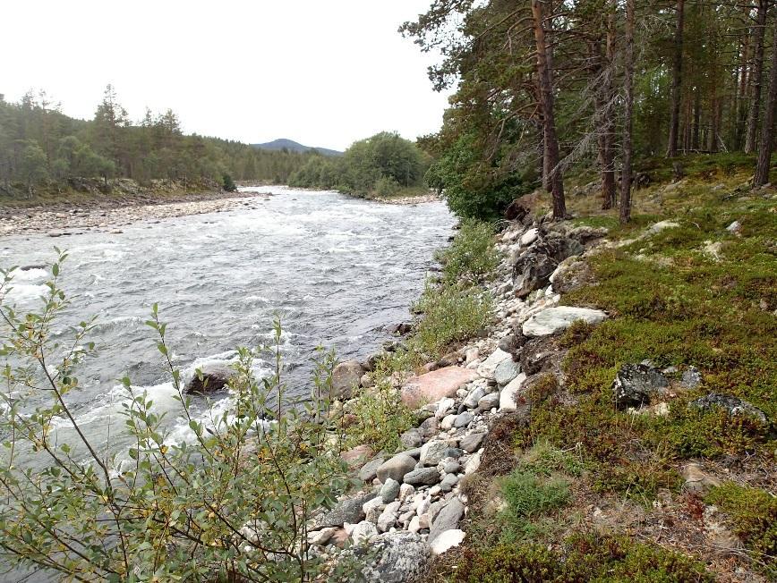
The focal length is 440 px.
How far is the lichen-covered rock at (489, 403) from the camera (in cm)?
650.4
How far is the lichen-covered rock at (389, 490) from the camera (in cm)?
525.0
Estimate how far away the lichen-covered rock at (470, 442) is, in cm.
559.0
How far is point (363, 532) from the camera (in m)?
4.746
